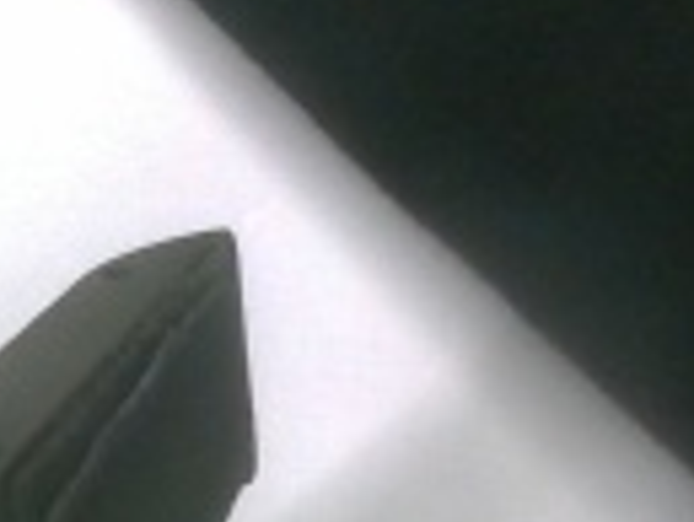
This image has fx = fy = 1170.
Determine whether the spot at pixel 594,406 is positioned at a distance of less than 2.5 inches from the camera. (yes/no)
no
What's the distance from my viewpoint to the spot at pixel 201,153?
around 6.3 inches
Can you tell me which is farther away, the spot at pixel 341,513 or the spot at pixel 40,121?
the spot at pixel 40,121
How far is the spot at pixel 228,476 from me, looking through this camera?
around 3.9 inches
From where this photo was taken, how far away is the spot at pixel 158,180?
around 6.3 inches
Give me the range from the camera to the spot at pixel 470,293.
around 5.9 inches
